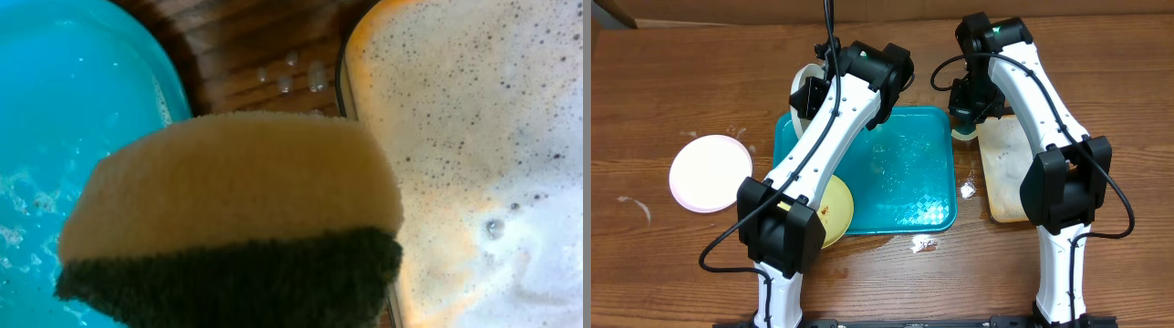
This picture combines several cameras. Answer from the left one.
the sponge seen at column 230, row 227 distance from lens = 6.9 cm
the spot at pixel column 48, row 183 observed depth = 18.0 cm
the spot at pixel column 47, row 165 rearward offset from the spot at pixel column 453, row 14 = 3.1 cm
distance the sponge seen at column 230, row 227 to the beige tray seen at column 529, row 201 = 15.2 cm
distant one of the beige tray seen at column 529, row 201, the spot at pixel column 100, row 283 = the beige tray seen at column 529, row 201
the spot at pixel column 537, row 166 distance from viewpoint = 17.2 cm
depth reading for the spot at pixel column 280, row 65 = 16.1 cm
the spot at pixel column 184, row 111 z distance from camera = 16.2 cm
